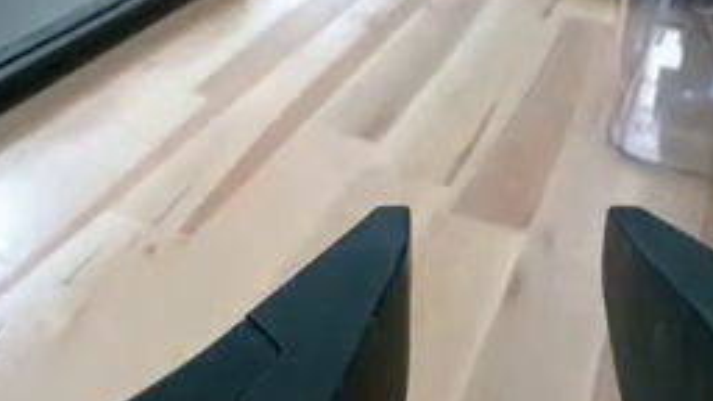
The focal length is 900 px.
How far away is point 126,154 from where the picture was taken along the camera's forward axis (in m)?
0.455

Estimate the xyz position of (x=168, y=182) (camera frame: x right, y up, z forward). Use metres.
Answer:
(-0.087, 0.010, 0.435)

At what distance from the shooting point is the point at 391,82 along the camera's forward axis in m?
0.539

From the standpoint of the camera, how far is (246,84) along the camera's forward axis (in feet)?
1.718

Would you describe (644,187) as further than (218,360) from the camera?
Yes

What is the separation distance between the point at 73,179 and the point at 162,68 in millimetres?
125

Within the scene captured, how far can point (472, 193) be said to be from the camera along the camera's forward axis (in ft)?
1.451

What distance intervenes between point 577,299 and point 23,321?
0.712 feet

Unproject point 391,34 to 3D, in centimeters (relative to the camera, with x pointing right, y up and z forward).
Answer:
(2.4, 11.2, 60.0)

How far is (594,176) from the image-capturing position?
0.461m

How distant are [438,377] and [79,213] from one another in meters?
0.179

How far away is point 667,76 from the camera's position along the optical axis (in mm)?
446

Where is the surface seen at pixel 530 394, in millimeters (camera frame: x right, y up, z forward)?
(64, -70, 333)

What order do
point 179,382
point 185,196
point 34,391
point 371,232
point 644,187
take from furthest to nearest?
point 644,187, point 185,196, point 34,391, point 371,232, point 179,382

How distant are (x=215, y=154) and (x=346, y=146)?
0.220 ft

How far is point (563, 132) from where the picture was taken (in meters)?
0.501

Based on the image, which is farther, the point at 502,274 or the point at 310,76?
the point at 310,76

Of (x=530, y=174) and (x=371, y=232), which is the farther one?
(x=530, y=174)

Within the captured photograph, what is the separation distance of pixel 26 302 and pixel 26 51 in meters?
0.193

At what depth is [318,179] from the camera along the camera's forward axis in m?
0.445

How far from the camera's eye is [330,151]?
0.468 m

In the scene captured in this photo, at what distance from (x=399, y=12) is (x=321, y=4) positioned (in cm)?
5.6

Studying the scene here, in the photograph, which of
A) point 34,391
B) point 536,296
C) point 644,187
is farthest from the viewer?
point 644,187
